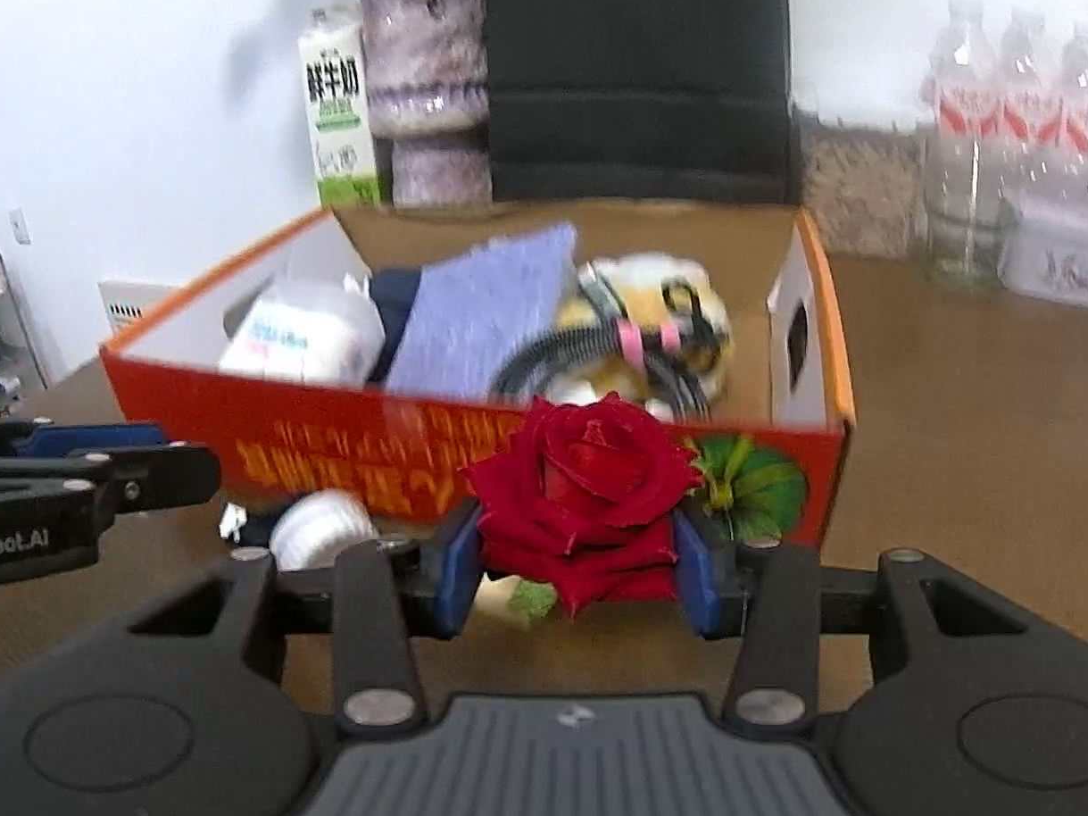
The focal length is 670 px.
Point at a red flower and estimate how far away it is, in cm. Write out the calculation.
Position in the image: (584, 494)
Edge pixels: (480, 518), (694, 486)
Apparent size = √((694 - 480)² + (518 - 486)²) = 216 px
Physical size ≈ 4.2 cm
Distance = focal length · physical size / apparent size = 670 · 4.2 / 216 = 13.0 cm
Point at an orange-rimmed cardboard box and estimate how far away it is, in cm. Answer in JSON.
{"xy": [276, 437], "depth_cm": 24.9}
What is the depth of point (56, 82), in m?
0.894
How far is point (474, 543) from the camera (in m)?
0.119
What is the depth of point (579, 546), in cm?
12.3
